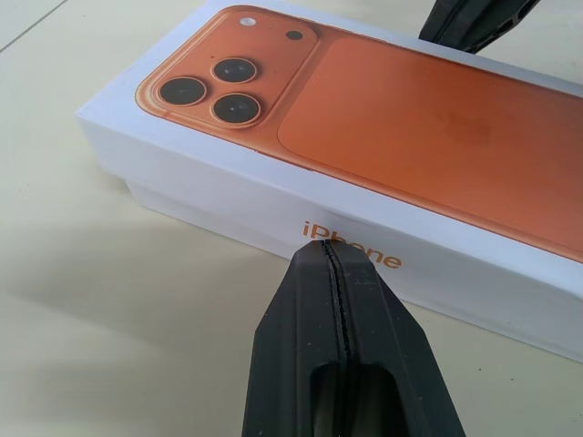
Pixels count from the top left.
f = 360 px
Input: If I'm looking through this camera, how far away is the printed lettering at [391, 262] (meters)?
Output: About 0.099 meters from the camera.
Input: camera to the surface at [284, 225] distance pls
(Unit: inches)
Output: Close to 4.1 inches.
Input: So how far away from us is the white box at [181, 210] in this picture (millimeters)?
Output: It's about 129 millimeters away.
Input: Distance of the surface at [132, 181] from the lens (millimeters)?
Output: Maybe 125 millimeters.
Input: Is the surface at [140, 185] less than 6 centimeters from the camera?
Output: No
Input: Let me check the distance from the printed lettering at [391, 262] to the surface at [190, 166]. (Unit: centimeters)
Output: Approximately 6.2 centimeters.
